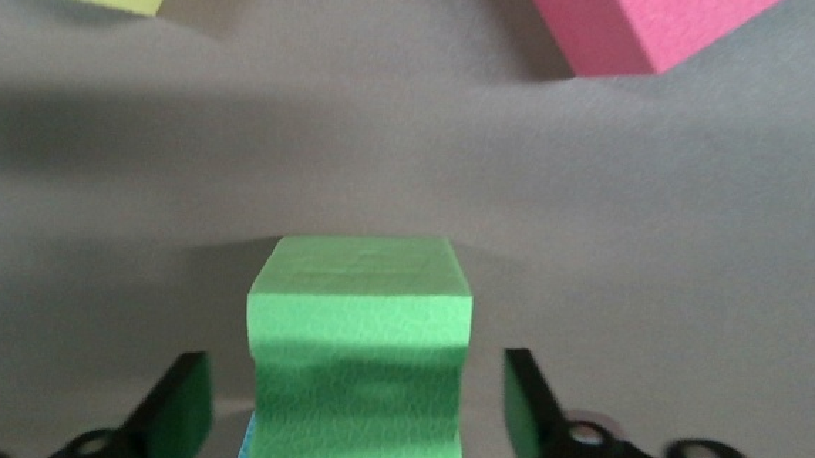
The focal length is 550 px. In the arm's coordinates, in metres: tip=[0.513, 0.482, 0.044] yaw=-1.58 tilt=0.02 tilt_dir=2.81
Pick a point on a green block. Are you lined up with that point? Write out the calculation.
Green block: pixel (357, 374)
Going straight down, the gripper lands at: (358, 361)
Error right in the picture ~ 0.001 m
Error up in the picture ~ 0.006 m (measured in the arm's xy plane; from this camera angle, the point appears below the landing spot)
Picture right, in the arm's axes = (cos(yaw), sin(yaw)) = (cos(-1.58), sin(-1.58)) = (-0.009, -1.000)
Picture up, in the arm's axes = (-sin(yaw), cos(yaw)) = (1.000, -0.009)
Move = error right * picture right + error up * picture up = 0.001 * (-0.009, -1.000) + 0.006 * (1.000, -0.009) = (0.006, -0.001) m
New position = tip + move = (0.513, 0.482) + (0.006, -0.001) = (0.519, 0.481) m
Distance to move = sqrt(0.006**2 + (-0.001)**2) = 0.006 m
Lined up (within 0.02 m)? 0.006 < 0.02, so yes
